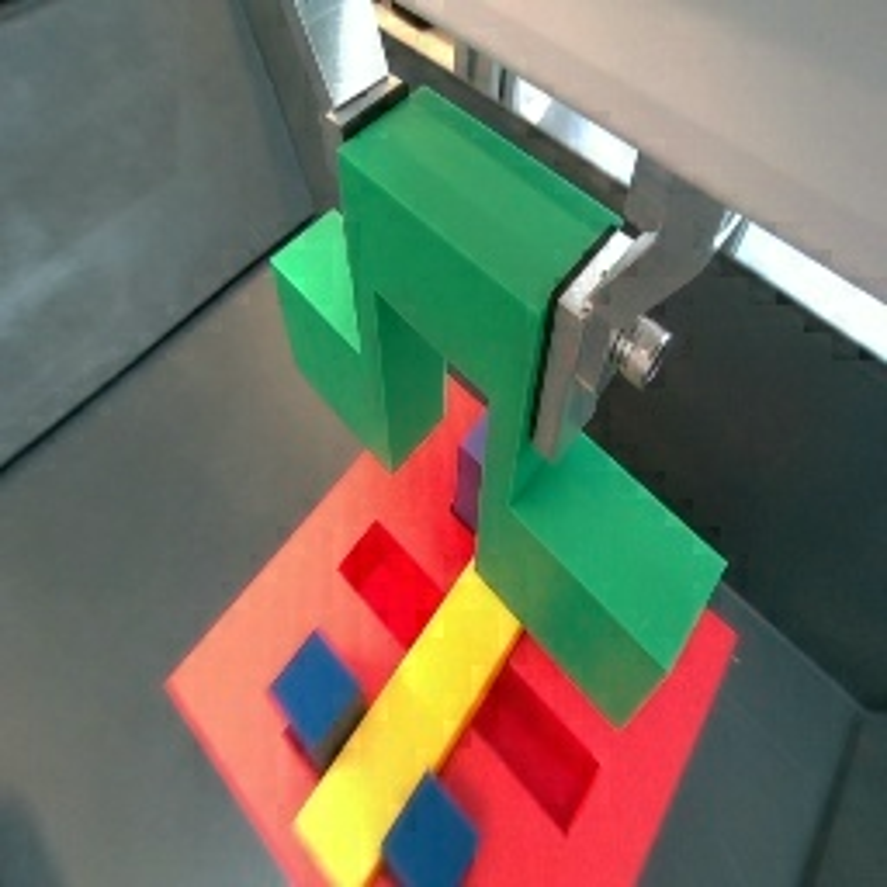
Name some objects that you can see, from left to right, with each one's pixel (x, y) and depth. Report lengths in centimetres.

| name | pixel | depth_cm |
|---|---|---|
| blue block | [320, 698] | 23.9 |
| yellow block | [420, 715] | 26.1 |
| blue block | [431, 843] | 21.5 |
| purple block | [472, 448] | 29.5 |
| red board | [552, 791] | 30.4 |

